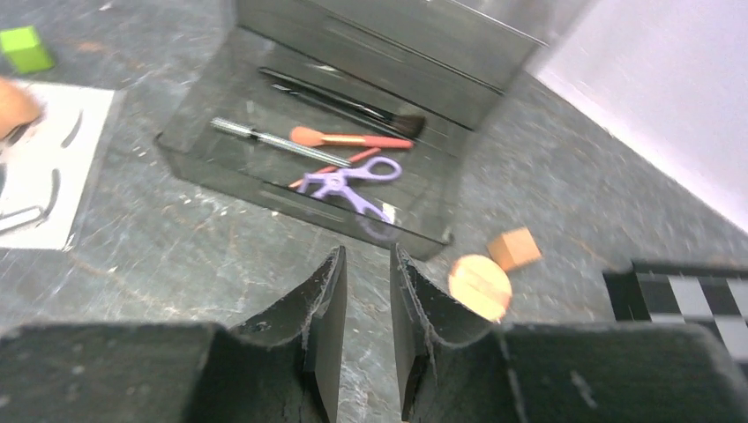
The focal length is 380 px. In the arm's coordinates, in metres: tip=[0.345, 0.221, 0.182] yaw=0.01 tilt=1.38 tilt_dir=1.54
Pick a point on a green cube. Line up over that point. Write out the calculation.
Green cube: pixel (22, 46)
Where the gripper would land: (321, 333)
Error right in the image ~ -0.268 m
Error up in the image ~ 0.217 m
Image right, in the arm's axes = (cos(yaw), sin(yaw)) = (cos(0.01), sin(0.01)) = (1.000, 0.010)
Image up, in the arm's axes = (-sin(yaw), cos(yaw)) = (-0.010, 1.000)
Move = error right * image right + error up * image up = -0.268 * (1.000, 0.010) + 0.217 * (-0.010, 1.000) = (-0.270, 0.214) m
Target = tip + move = (0.345, 0.221) + (-0.270, 0.214) = (0.075, 0.435) m
Length of the move = sqrt((-0.270)**2 + 0.214**2) = 0.345 m
Lined up to begin with (within 0.02 m)? 0.345 >= 0.02, so no
